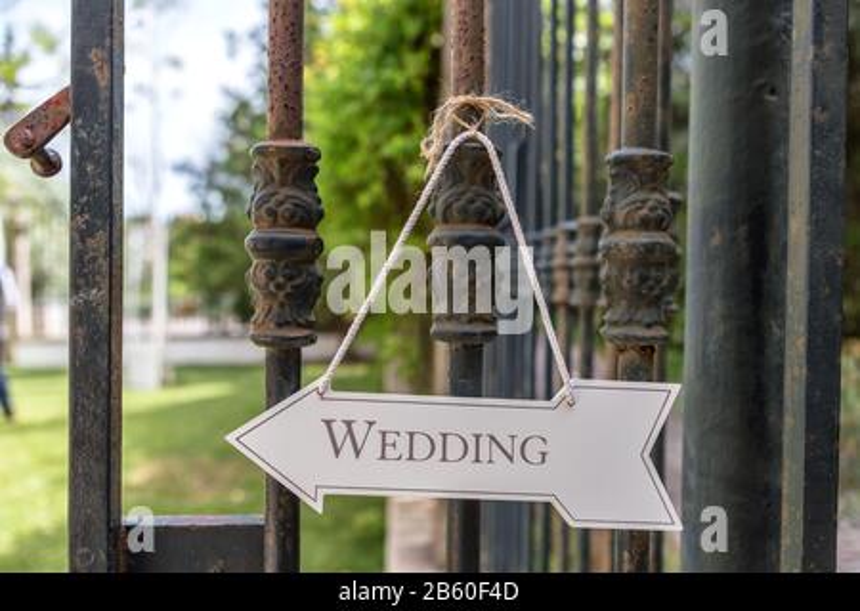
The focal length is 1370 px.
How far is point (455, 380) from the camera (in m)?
0.859
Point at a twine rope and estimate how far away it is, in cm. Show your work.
Location: (436, 172)
Edges: (322, 394), (482, 100)
Size in pixels = √((482 - 322)² + (394 - 100)²) = 335 px
Real size ≈ 20.3 cm
Depth = focal length · real size / size in pixels = 1370 · 20.3 / 335 = 83.0 cm
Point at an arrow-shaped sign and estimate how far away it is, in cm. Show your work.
Location: (476, 449)
Edges: (228, 438), (648, 457)
Size in pixels = √((648 - 228)² + (457 - 438)²) = 420 px
Real size ≈ 24.5 cm
Depth = focal length · real size / size in pixels = 1370 · 24.5 / 420 = 79.9 cm
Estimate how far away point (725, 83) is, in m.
0.949
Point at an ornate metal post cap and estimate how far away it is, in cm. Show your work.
Location: (285, 243)
Edges: (283, 348), (285, 140)
Size in pixels = √((285 - 283)² + (348 - 140)²) = 208 px
Real size ≈ 12.6 cm
Depth = focal length · real size / size in pixels = 1370 · 12.6 / 208 = 83.0 cm
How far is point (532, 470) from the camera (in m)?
0.795
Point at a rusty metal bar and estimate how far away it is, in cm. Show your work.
Location: (201, 545)
Edges: (127, 552), (262, 541)
Size in pixels = √((262 - 127)² + (552 - 541)²) = 135 px
Real size ≈ 8.7 cm
Depth = focal length · real size / size in pixels = 1370 · 8.7 / 135 = 88.3 cm
